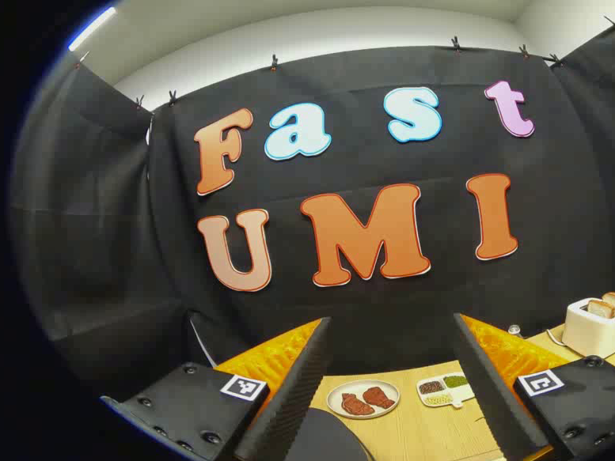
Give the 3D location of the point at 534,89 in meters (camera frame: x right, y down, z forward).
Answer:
(0.765, -0.587, 0.483)

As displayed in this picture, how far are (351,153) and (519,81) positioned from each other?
731mm

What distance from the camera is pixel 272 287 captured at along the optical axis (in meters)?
0.833

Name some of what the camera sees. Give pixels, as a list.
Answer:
- wooden table (423,438)
- rice cooker (332,450)

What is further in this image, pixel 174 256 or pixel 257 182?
pixel 174 256

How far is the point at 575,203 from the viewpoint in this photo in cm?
44.1

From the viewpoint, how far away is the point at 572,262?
17.60 inches

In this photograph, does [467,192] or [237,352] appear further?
[237,352]

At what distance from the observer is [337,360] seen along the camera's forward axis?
77.6 centimetres

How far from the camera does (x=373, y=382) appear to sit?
0.627 metres

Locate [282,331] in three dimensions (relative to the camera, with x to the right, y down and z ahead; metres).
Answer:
(-0.112, 0.402, 0.834)

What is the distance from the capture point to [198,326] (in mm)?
1000

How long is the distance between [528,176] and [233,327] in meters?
1.251

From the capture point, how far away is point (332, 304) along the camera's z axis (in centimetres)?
76.5

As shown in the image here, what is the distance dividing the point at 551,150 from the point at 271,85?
1.074 metres

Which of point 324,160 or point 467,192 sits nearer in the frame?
point 467,192

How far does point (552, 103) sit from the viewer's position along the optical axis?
17.68 inches

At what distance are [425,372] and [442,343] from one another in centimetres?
12.9
